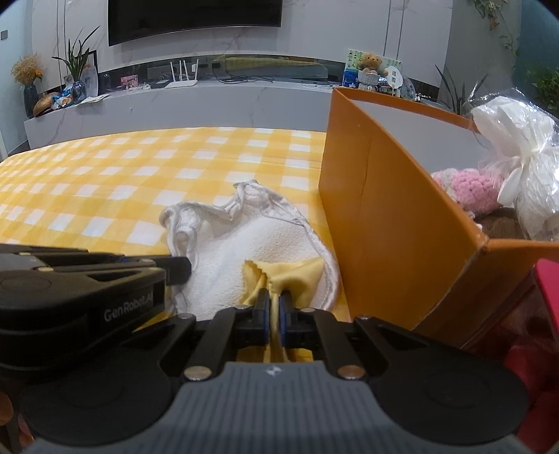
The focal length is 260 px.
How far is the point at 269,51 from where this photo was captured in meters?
1.402

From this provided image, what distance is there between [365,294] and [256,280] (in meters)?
0.066

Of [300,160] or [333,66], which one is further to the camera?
[333,66]

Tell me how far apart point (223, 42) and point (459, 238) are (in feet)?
6.065

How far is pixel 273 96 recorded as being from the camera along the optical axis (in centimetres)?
138.6

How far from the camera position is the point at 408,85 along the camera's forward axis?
1.416m

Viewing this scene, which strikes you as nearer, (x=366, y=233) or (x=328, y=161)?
(x=366, y=233)

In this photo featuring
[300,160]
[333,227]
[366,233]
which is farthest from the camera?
[300,160]

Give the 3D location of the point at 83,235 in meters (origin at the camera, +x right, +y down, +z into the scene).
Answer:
(-0.193, 0.000, 0.211)

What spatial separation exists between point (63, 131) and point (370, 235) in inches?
91.84

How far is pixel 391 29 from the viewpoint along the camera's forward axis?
1204mm

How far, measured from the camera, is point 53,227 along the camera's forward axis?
0.215 meters

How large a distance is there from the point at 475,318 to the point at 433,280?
0.030 meters

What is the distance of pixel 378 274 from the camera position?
13.5 cm

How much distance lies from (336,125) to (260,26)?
1550 mm

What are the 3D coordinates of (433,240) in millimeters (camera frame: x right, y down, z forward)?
(59, 2, 85)

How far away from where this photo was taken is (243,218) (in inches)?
7.67

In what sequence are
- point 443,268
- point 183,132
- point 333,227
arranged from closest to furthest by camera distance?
point 443,268, point 333,227, point 183,132

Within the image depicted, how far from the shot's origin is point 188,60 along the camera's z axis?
142.2cm

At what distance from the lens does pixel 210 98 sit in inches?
54.86

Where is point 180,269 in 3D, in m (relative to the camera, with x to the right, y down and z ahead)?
(-0.061, 0.022, 0.161)

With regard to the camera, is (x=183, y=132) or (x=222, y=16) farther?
(x=222, y=16)

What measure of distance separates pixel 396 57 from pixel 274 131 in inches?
63.46
